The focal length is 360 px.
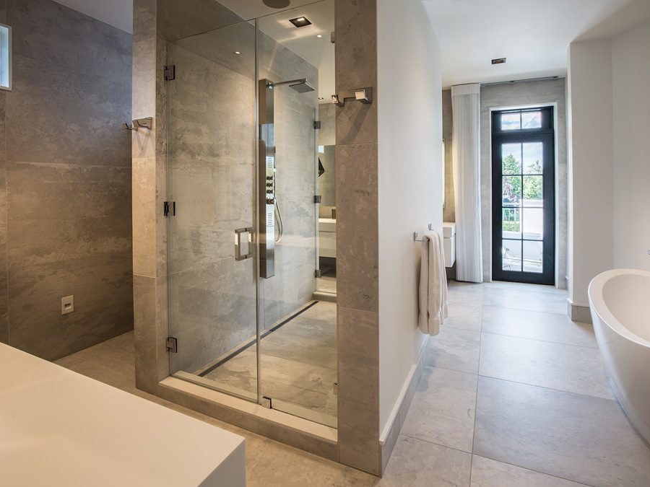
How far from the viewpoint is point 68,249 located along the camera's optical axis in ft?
9.63

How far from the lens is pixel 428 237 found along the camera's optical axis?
7.49ft

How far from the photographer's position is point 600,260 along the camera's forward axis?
345 cm

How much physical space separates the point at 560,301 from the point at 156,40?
15.3ft

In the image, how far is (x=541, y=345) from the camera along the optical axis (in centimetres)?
300

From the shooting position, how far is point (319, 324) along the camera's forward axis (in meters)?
1.90

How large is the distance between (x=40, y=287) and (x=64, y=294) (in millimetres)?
178

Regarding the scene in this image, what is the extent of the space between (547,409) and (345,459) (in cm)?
130

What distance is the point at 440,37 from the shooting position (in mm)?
3397

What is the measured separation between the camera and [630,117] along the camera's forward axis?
10.1ft

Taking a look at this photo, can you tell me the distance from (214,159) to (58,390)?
1.66m

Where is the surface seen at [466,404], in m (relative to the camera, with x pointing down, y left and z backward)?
(0.99, -0.87, -2.19)

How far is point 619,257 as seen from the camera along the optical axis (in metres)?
3.32

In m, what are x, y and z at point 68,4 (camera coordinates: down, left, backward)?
(-1.80, 1.93, -2.80)

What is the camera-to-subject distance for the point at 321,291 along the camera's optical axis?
186 centimetres

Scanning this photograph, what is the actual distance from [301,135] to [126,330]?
8.71 ft

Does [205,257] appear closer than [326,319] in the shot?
No

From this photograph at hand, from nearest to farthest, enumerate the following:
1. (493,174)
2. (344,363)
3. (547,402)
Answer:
(344,363), (547,402), (493,174)

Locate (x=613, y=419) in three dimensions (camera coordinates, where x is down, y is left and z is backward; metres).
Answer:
(0.99, -1.63, -1.99)

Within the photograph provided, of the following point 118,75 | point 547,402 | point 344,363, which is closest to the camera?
point 344,363

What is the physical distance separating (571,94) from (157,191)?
381 cm

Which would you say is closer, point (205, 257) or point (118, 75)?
point (205, 257)

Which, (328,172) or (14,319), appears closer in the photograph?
(328,172)
